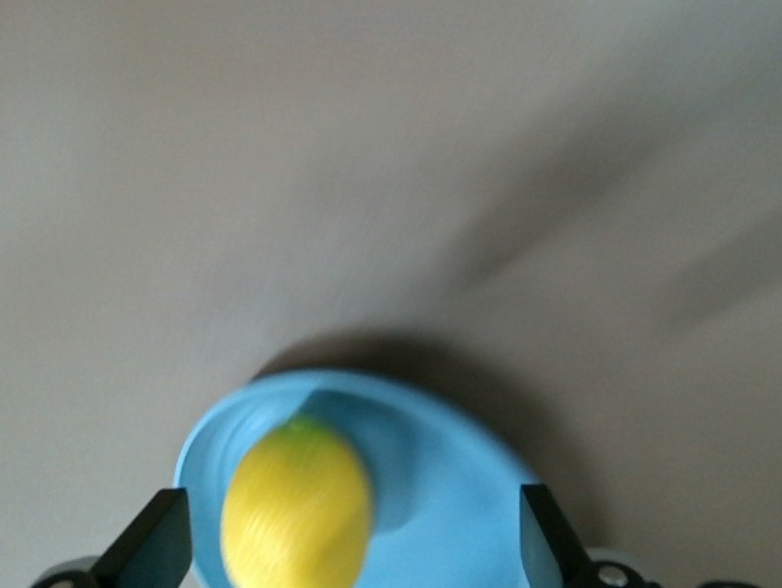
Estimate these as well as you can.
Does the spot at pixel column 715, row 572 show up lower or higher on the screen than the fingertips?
Lower.
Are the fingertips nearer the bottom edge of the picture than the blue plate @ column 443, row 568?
No.
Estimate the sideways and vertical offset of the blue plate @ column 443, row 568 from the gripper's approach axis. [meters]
Right: 0.04 m, then down: 0.09 m.
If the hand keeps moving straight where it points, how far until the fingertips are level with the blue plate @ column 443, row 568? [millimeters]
93 mm.
